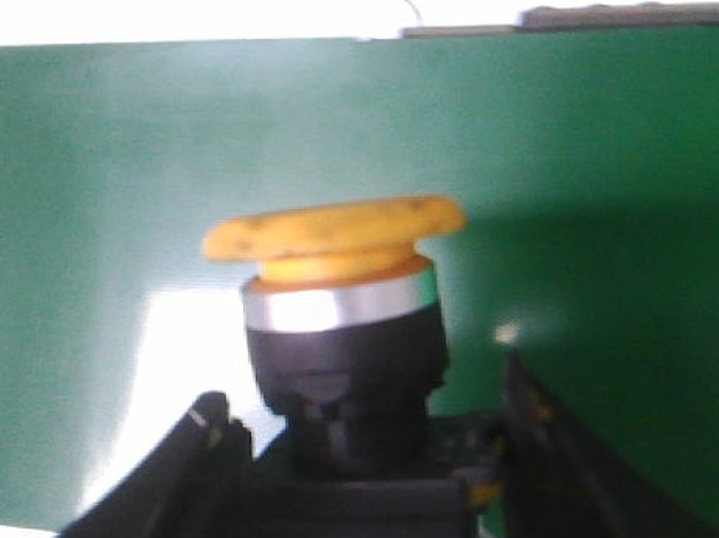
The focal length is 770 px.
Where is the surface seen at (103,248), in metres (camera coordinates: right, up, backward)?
(-0.076, 0.006, -0.229)

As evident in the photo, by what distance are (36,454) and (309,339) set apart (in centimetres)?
17.2

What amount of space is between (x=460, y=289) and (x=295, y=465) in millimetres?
118

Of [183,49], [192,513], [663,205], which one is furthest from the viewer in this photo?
[183,49]

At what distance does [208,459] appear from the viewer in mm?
91

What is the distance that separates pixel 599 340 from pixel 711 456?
38mm

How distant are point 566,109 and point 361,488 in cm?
14.2

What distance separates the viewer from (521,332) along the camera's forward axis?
0.21 meters

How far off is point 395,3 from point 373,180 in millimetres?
89

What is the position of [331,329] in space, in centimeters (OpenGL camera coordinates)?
(-0.3, -0.7, -9.4)

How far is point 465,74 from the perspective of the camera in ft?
0.69

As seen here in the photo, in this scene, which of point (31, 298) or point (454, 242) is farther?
point (31, 298)

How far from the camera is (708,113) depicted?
197mm

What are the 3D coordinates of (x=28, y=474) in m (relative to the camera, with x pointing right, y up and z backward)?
(-0.099, -0.061, -0.234)

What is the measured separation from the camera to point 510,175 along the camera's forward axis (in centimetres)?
20.6

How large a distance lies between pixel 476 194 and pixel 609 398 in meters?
0.06

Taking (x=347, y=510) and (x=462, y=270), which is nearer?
(x=347, y=510)

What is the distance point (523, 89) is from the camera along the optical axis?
0.676ft

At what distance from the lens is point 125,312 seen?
0.748 feet

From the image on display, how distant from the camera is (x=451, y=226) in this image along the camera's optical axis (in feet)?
0.34

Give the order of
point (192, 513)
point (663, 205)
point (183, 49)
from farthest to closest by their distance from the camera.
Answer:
point (183, 49)
point (663, 205)
point (192, 513)

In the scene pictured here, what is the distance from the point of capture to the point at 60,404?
232mm

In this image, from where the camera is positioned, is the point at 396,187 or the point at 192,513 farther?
the point at 396,187
